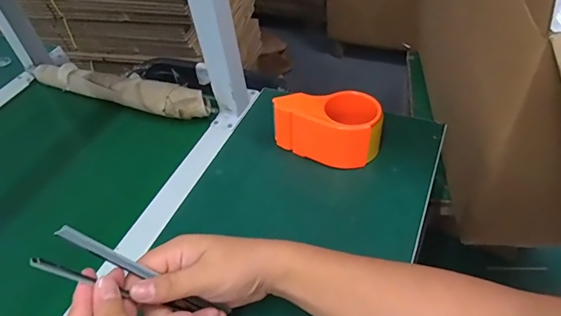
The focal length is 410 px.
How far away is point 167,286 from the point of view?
1.146 ft

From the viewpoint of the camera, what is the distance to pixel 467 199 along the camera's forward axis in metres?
0.626

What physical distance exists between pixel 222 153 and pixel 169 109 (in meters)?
0.128

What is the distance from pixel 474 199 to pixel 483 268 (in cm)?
66.2

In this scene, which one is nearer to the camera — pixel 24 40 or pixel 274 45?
pixel 24 40

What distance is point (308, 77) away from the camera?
7.777 feet

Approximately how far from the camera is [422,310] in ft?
1.191

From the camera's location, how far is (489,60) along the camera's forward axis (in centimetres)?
58.0

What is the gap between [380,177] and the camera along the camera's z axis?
1.843 ft

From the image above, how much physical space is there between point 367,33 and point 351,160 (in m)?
1.488

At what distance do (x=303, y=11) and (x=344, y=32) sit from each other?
0.354 m

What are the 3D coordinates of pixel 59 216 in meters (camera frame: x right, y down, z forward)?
(-0.323, 0.085, 0.607)

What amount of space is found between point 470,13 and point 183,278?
0.583 metres

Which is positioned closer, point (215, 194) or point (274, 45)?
point (215, 194)

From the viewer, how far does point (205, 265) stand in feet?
1.198

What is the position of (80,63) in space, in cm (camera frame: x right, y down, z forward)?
(-67.7, -31.9, 140.7)

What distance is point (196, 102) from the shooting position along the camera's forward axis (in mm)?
640

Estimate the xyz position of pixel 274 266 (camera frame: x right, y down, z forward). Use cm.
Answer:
(-0.5, 9.9, 37.9)

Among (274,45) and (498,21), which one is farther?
(274,45)

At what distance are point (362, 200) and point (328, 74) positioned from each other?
181.3cm

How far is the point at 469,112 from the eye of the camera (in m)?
0.660

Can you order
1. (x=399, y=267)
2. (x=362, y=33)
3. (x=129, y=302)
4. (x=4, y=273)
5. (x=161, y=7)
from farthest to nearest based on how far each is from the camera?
(x=362, y=33) → (x=161, y=7) → (x=4, y=273) → (x=399, y=267) → (x=129, y=302)

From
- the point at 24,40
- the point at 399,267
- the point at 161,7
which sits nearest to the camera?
the point at 399,267
